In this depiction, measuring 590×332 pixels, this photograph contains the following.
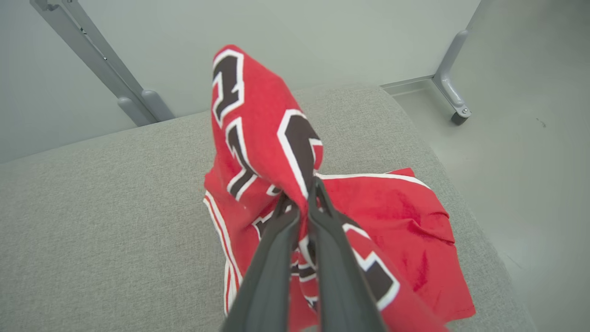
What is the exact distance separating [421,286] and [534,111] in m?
1.153

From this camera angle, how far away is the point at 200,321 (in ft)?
0.755

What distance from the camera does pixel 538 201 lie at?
2.274 ft

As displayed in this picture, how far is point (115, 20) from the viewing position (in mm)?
451

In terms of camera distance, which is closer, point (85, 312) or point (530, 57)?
point (85, 312)

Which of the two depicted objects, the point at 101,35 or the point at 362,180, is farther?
the point at 101,35

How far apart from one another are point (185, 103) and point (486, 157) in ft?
3.400

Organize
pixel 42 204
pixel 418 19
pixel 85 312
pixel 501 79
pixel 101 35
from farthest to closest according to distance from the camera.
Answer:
1. pixel 501 79
2. pixel 418 19
3. pixel 101 35
4. pixel 42 204
5. pixel 85 312

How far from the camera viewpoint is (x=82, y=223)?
28.3cm

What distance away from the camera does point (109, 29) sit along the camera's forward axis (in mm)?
462

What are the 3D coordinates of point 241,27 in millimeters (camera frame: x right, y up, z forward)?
(-125, 322, 528)

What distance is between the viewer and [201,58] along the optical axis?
0.569 m

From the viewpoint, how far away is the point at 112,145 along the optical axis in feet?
1.207

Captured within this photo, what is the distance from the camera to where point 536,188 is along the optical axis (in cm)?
71.9

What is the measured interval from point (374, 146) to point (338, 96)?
12.7cm

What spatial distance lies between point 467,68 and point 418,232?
118.9 centimetres

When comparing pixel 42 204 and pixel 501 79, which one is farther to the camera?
pixel 501 79

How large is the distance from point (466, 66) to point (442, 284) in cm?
122.4

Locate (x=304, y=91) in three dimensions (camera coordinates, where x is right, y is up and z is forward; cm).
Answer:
(2.0, 13.7, 42.3)

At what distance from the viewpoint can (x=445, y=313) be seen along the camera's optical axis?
0.213 meters

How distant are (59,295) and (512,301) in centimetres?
49.5

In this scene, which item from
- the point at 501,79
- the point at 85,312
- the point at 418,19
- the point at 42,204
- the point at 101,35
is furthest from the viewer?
the point at 501,79

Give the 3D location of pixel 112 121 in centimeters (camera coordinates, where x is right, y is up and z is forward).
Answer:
(-53.2, 12.4, 65.0)
